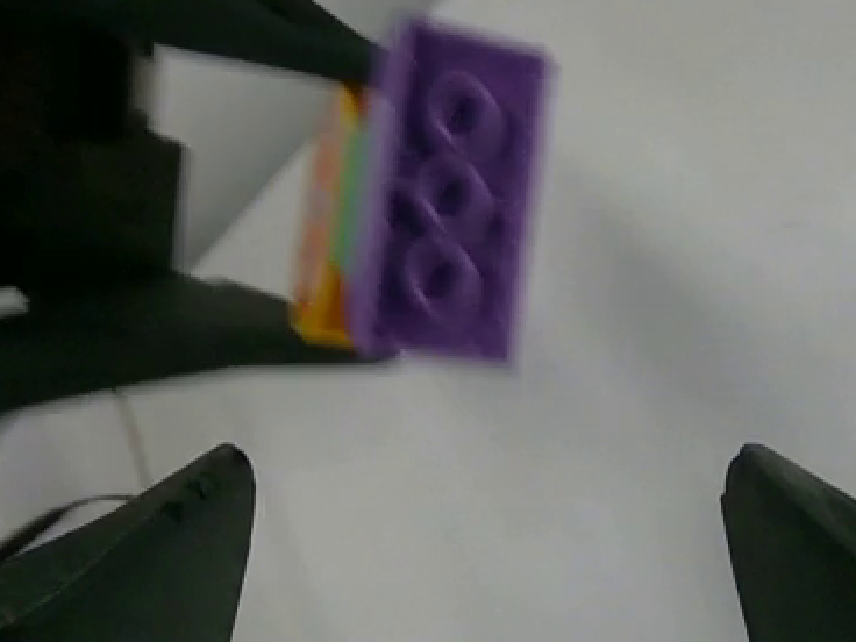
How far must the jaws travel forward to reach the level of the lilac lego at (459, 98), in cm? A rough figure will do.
Still 6 centimeters.
